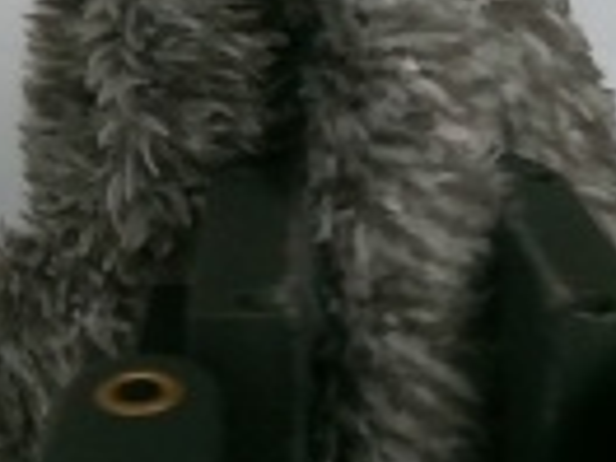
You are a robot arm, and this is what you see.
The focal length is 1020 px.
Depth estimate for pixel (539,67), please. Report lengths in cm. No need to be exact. 11 centimeters.
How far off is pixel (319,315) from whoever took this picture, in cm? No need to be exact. 9 centimeters.
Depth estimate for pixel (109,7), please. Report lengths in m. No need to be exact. 0.10 meters.
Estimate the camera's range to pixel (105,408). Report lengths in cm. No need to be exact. 7 centimeters.
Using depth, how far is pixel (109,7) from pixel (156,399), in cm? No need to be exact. 5 centimeters.
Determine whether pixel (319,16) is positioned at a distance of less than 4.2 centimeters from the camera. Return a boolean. False
